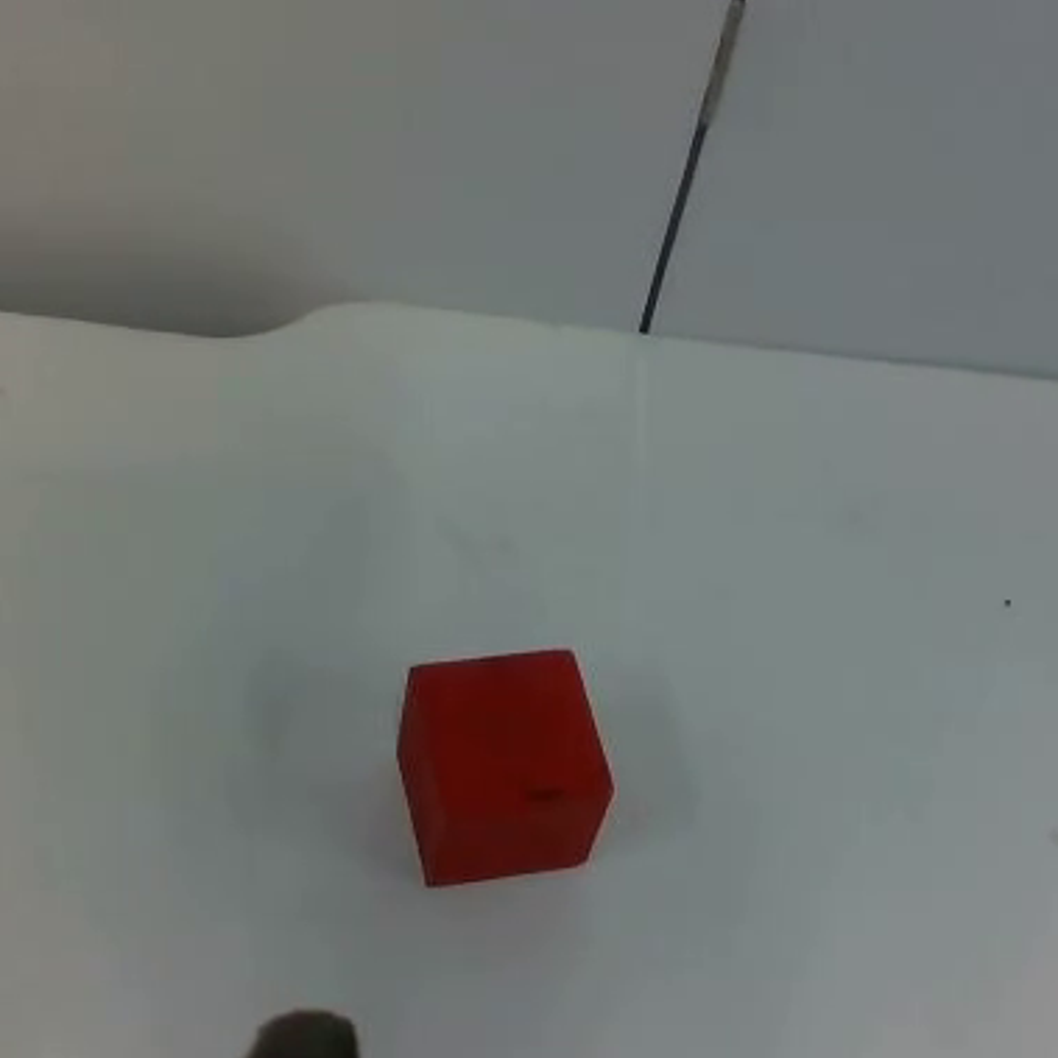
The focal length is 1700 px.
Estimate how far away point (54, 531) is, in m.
0.572
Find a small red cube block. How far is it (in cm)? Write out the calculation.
Pixel: (501, 749)
Endpoints: (489, 658), (520, 871)
Apparent size = √((520 - 489)² + (871 - 658)²) = 215 px
True size ≈ 6.4 cm
Depth = focal length · true size / apparent size = 1700 · 6.4 / 215 = 50.6 cm
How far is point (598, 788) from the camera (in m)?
0.475
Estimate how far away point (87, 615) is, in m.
0.553
